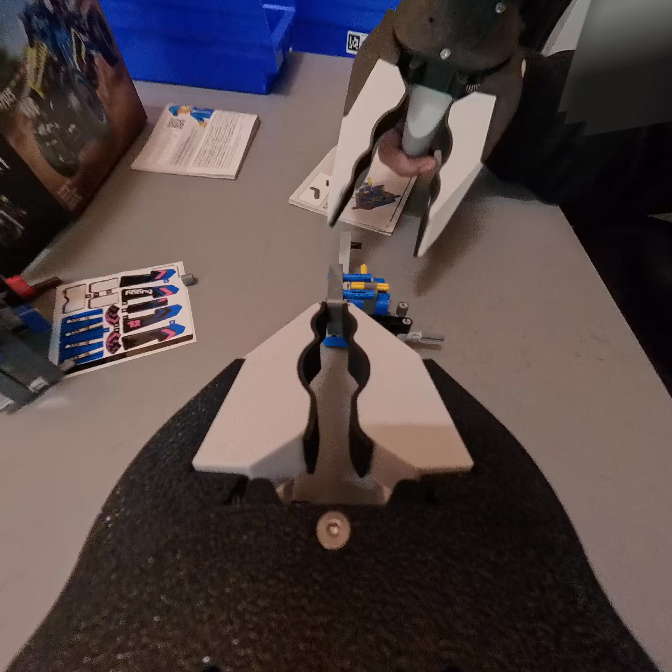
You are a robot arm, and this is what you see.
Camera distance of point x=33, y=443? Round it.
Looks like 15 cm.

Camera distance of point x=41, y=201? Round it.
Looks like 21 cm.

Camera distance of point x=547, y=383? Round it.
Looks like 19 cm.

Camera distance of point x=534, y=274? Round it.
Looks like 24 cm.

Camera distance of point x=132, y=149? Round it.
Looks like 30 cm.

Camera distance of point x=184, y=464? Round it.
Looks like 6 cm.

